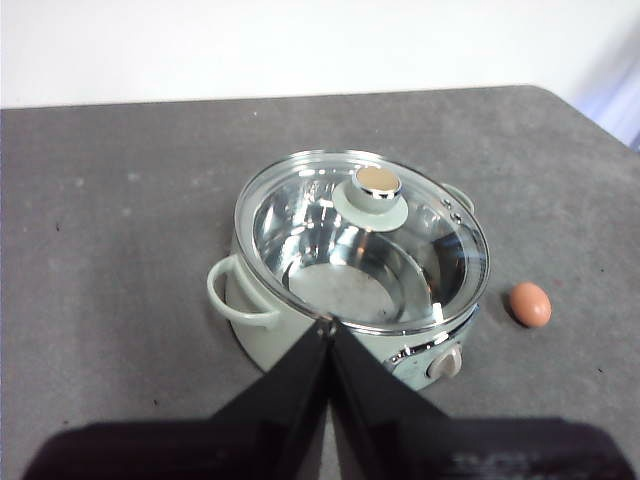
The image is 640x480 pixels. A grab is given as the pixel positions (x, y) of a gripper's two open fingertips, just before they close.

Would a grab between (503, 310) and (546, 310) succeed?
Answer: Yes

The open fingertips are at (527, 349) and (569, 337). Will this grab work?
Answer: No

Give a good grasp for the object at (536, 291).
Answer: [[496, 313], [557, 316]]

